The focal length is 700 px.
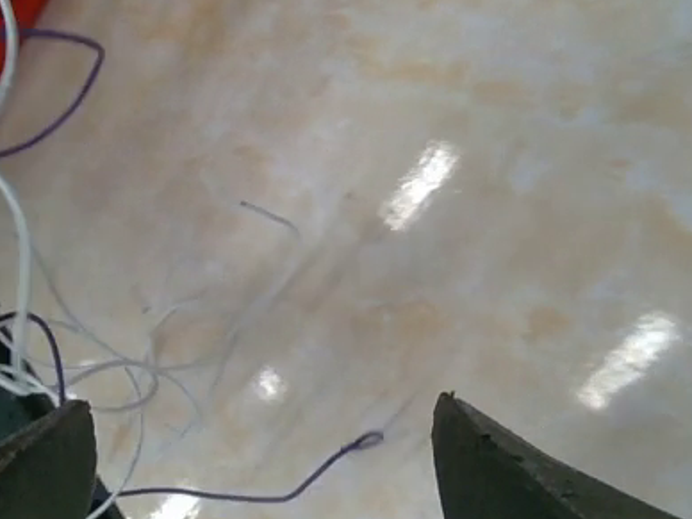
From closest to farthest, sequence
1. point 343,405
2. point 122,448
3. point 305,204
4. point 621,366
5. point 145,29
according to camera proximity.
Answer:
point 621,366 → point 343,405 → point 305,204 → point 122,448 → point 145,29

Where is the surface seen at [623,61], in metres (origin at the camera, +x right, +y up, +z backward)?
(0.094, 0.067, -0.253)

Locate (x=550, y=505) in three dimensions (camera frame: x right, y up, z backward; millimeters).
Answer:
(27, -32, -91)

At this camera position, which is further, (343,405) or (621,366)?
(343,405)

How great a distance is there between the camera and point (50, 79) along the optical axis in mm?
413

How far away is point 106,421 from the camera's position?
35.2 cm

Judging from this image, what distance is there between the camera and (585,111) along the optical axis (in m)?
0.26

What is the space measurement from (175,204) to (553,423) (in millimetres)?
207

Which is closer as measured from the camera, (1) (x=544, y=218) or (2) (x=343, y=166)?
(1) (x=544, y=218)

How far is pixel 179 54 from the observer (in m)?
0.36

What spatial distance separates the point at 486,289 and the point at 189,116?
177 mm

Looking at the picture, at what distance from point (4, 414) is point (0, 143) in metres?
0.17

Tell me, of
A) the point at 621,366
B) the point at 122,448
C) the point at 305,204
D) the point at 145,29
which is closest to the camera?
the point at 621,366

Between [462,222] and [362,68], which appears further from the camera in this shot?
[362,68]

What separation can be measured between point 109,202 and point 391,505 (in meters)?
0.22

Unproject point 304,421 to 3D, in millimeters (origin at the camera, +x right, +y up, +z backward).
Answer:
(-18, -69, -293)

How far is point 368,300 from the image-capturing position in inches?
11.30

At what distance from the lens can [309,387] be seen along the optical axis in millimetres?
295

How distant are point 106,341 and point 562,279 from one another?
23.3 centimetres

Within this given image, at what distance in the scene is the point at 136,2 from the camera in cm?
38.3

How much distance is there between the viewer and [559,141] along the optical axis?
25.9 cm

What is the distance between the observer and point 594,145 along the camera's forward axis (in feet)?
0.83

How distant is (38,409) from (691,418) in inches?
12.77
